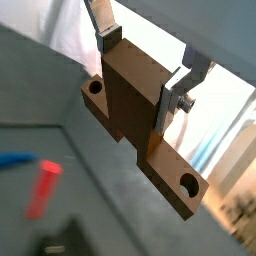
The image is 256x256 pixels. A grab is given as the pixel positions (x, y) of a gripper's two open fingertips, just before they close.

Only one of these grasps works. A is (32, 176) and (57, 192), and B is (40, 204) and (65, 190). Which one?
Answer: A

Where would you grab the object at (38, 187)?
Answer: [[27, 171], [63, 194]]

